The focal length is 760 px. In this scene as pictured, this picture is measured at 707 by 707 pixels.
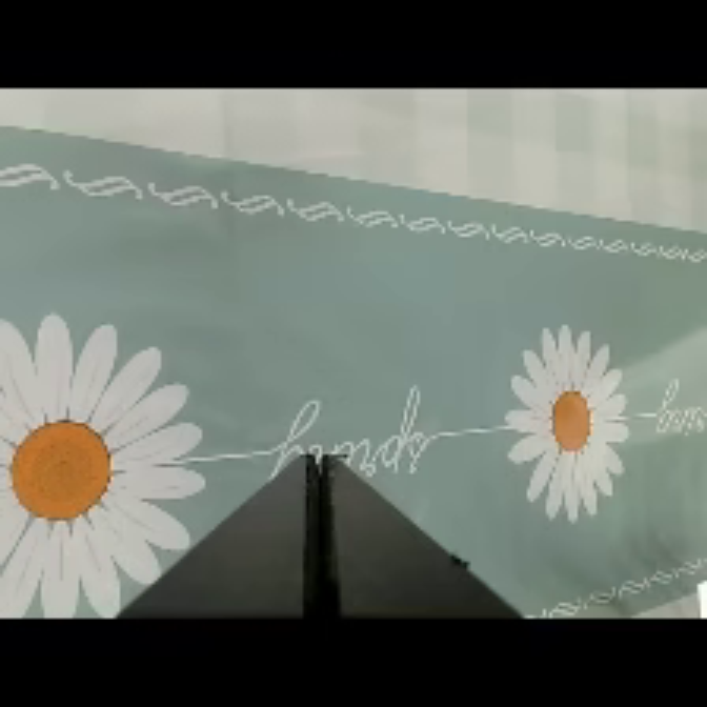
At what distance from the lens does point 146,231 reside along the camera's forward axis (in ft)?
1.046

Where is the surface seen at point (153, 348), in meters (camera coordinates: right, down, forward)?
(-0.074, -0.007, 0.318)

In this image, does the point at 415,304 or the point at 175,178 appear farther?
the point at 415,304

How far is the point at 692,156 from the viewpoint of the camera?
0.568m

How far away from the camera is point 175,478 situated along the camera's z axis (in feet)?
1.049

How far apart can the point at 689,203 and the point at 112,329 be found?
0.451 m

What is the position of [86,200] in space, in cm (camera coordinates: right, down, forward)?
(-9.8, -6.7, 30.5)

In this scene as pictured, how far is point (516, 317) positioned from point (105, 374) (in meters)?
0.248

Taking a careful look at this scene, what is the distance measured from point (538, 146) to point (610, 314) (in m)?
0.121

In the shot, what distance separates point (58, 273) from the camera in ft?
0.973

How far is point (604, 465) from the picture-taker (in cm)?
49.1

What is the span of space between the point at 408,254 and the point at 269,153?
0.306 feet

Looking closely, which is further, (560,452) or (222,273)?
(560,452)

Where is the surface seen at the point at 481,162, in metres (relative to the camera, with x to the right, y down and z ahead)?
(0.087, -0.118, 0.438)

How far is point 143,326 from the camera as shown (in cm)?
31.6

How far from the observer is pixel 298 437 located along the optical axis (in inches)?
14.04

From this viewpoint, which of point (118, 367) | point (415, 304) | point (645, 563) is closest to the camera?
point (118, 367)

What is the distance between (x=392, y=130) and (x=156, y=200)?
0.143 meters

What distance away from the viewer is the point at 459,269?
0.424 meters

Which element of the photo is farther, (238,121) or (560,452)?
(560,452)

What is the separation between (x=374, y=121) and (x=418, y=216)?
0.054m

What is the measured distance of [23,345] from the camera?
0.943ft

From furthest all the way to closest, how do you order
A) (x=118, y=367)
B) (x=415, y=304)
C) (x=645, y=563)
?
(x=645, y=563), (x=415, y=304), (x=118, y=367)
